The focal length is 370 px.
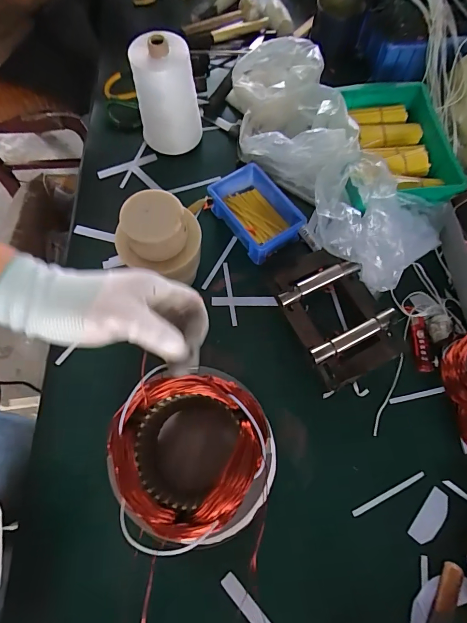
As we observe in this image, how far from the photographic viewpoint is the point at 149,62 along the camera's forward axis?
1.757ft

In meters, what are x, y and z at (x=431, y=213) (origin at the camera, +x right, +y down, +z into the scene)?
(0.325, -0.161, 0.601)

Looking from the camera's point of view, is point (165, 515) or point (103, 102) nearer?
point (165, 515)

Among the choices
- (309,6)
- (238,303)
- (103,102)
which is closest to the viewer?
(238,303)

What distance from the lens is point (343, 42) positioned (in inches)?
30.67

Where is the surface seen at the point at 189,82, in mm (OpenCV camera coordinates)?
(-67, -345, 554)

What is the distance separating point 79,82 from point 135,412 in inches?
44.84

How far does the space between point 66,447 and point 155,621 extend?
0.809 feet

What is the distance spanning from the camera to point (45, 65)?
41.83 inches

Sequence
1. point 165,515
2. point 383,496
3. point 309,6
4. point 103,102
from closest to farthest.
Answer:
1. point 165,515
2. point 383,496
3. point 103,102
4. point 309,6

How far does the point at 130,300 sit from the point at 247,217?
374 millimetres

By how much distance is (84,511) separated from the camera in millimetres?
518

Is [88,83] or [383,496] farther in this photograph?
[88,83]

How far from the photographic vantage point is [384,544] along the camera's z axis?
459 mm

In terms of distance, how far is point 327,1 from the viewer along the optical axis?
70.6cm

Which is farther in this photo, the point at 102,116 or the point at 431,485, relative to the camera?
the point at 102,116

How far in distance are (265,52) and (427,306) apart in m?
0.527

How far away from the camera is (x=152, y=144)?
2.189 feet

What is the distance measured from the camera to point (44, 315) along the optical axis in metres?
0.272

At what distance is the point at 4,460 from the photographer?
49.1cm

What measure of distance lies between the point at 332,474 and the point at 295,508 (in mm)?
66

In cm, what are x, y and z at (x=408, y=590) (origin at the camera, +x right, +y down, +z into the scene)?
(21.0, 33.5, 44.1)

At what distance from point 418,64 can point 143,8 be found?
602 millimetres
